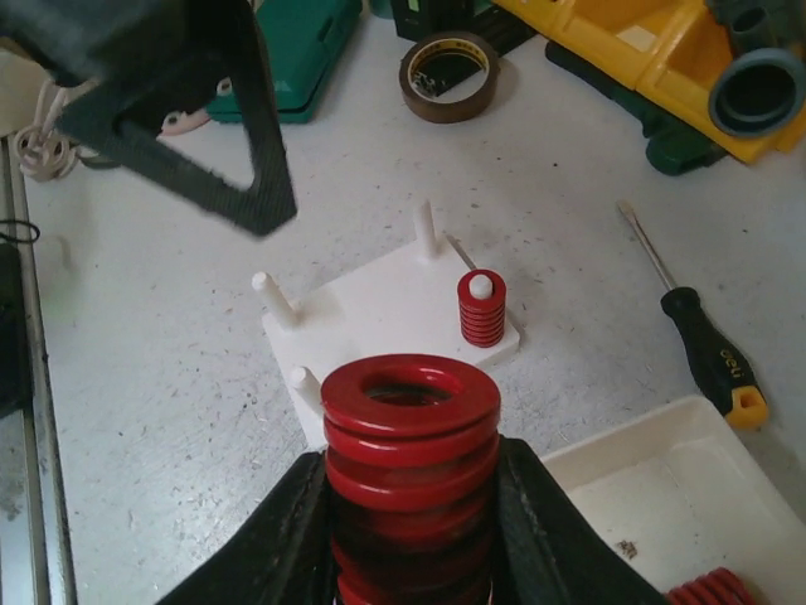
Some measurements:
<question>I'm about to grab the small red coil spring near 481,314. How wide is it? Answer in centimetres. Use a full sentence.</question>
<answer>Width-wise, the small red coil spring near 481,314 comes in at 2.8 cm.</answer>
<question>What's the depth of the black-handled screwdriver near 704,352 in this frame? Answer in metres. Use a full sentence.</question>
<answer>From the lens, the black-handled screwdriver near 704,352 is about 0.299 m away.</answer>
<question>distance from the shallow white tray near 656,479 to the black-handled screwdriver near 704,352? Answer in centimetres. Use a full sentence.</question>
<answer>The straight-line distance between the shallow white tray near 656,479 and the black-handled screwdriver near 704,352 is 8.3 cm.</answer>
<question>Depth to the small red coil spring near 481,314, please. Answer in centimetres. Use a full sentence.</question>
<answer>The small red coil spring near 481,314 appears at a camera distance of 29.7 cm.</answer>
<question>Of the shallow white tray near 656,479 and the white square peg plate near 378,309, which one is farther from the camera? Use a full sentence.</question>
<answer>Depth comparison of the white square peg plate near 378,309 and the shallow white tray near 656,479: the farther is the white square peg plate.</answer>
